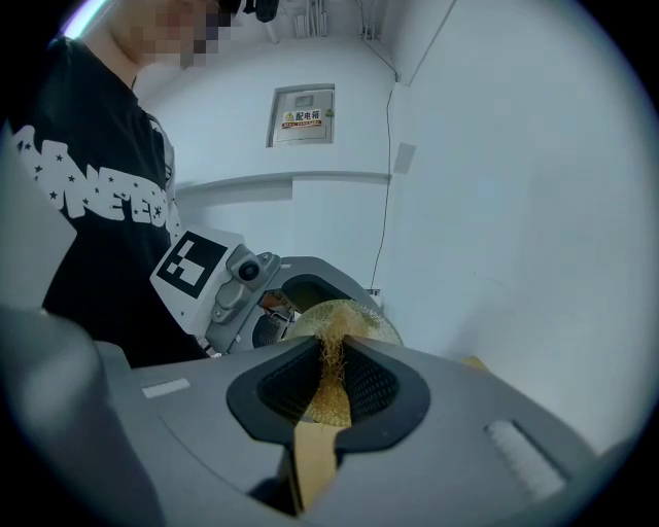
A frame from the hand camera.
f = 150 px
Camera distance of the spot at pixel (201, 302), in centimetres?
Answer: Approximately 10.6cm.
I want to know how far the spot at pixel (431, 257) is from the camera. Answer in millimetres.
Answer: Approximately 662mm.
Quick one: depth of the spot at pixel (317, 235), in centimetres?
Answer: Approximately 112.2cm.
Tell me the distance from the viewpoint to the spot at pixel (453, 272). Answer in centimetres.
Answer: Approximately 51.6cm.
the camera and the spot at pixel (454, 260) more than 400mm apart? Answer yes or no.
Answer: Yes.
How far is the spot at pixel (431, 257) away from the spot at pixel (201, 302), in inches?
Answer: Approximately 32.1in.
